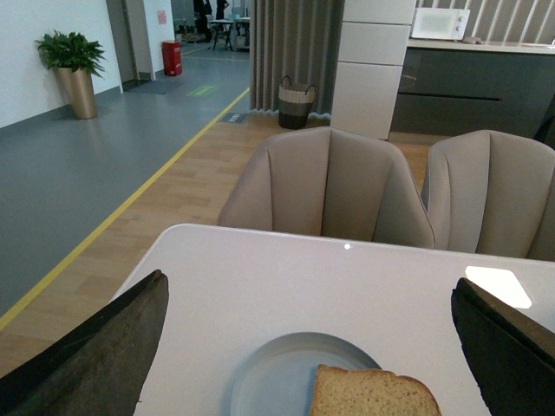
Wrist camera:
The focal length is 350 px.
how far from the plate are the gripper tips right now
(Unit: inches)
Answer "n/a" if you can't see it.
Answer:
15.1 inches
